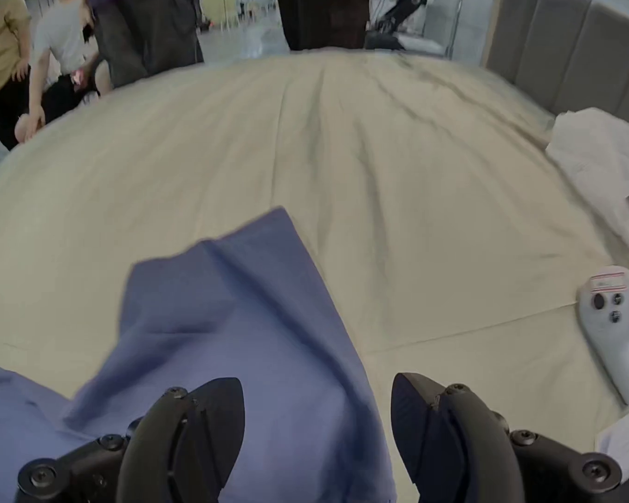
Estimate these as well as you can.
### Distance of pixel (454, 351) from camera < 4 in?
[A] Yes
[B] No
[B]

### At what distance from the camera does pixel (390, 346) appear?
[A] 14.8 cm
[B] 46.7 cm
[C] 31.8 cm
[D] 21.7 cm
[A]

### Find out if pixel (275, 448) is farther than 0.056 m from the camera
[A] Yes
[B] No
[A]

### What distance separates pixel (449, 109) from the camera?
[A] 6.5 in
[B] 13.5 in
[B]

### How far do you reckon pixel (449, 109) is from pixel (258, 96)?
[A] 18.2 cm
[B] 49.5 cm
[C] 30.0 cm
[C]

